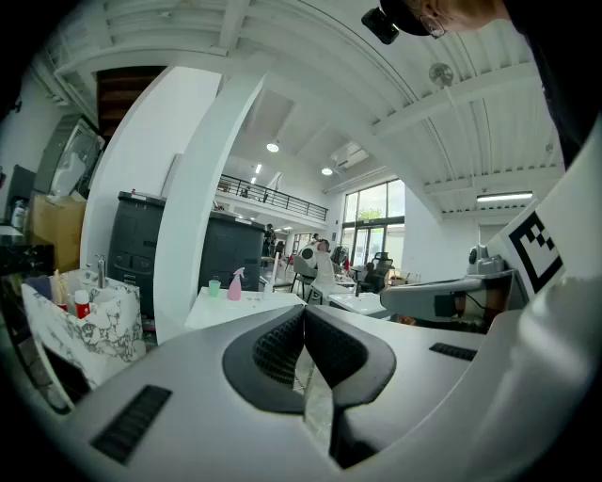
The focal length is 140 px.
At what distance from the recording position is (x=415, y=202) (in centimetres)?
413.4

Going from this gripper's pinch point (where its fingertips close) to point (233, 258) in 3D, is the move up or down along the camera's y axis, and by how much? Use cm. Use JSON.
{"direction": "down", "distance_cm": 9.5}

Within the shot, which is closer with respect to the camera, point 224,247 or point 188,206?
point 188,206

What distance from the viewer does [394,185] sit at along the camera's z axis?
5102 millimetres

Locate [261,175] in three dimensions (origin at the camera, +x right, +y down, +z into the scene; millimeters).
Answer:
(-1920, -3036, 6270)

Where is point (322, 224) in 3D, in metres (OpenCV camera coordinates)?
(1.143, -0.835, 7.803)

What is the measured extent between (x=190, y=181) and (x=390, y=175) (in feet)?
21.044

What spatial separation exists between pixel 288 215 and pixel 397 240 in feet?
16.011

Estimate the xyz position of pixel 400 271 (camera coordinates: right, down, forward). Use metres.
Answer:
(3.095, 1.009, 3.888)

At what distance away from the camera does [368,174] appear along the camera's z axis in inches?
217.04

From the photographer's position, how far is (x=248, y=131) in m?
4.966

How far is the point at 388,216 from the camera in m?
5.237

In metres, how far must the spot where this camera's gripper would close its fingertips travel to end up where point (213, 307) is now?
0.799

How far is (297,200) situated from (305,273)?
5.545m

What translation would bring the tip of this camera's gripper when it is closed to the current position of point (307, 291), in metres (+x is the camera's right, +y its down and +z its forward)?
(0.096, 0.926, 2.478)

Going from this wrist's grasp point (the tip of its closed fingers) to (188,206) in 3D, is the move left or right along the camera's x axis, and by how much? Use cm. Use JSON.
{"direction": "left", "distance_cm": 60.3}

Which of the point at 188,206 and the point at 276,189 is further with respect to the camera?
the point at 276,189

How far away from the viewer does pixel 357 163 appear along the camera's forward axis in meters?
5.973

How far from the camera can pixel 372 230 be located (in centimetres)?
581.2

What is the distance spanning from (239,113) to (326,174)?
22.256ft

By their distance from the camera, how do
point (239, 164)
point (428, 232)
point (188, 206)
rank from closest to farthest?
point (188, 206) → point (428, 232) → point (239, 164)

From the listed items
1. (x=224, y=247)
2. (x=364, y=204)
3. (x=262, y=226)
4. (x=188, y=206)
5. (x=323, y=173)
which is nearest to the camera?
(x=188, y=206)

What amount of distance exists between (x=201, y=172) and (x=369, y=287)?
2.888 m

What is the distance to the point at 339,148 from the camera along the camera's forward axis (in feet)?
17.634

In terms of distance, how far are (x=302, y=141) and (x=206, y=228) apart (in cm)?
629.0

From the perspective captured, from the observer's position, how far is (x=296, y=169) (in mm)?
6720

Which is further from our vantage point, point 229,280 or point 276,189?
point 276,189
